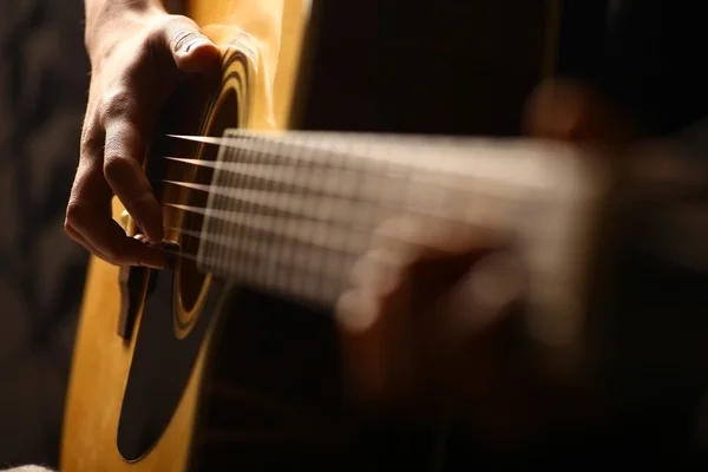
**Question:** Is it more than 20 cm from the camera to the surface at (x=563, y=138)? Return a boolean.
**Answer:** true

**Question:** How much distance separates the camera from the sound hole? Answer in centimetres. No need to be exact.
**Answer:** Around 59 cm.

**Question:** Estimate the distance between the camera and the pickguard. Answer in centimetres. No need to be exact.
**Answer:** Around 61 cm.

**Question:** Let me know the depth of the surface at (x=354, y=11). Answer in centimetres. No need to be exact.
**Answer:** It's roughly 52 cm from the lens.

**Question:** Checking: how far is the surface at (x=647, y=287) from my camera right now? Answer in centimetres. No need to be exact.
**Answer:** 36 cm from the camera.

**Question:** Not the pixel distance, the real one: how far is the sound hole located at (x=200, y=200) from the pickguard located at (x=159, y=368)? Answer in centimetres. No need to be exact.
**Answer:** roughly 8 cm

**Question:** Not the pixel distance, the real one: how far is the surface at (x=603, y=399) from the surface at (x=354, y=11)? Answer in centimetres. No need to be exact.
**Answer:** Roughly 22 cm.

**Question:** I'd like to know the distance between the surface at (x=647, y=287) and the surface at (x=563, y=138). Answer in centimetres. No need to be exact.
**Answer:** They're about 5 cm apart.

